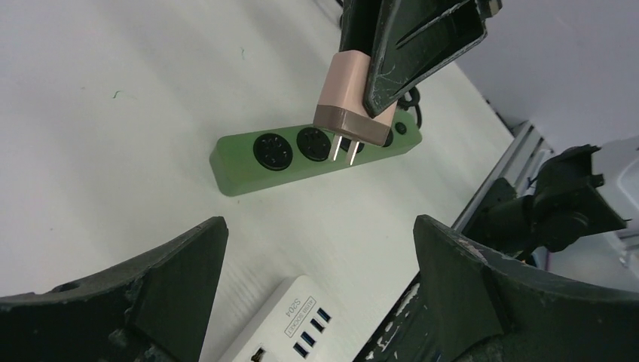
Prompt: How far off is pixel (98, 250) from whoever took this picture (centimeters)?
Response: 22.7 centimeters

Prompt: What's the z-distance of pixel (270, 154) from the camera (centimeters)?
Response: 28.7 centimeters

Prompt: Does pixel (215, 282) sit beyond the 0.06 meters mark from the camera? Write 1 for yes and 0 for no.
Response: 1

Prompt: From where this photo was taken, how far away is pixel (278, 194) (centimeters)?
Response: 31.0 centimeters

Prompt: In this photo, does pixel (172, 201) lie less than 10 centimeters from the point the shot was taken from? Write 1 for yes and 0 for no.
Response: 0

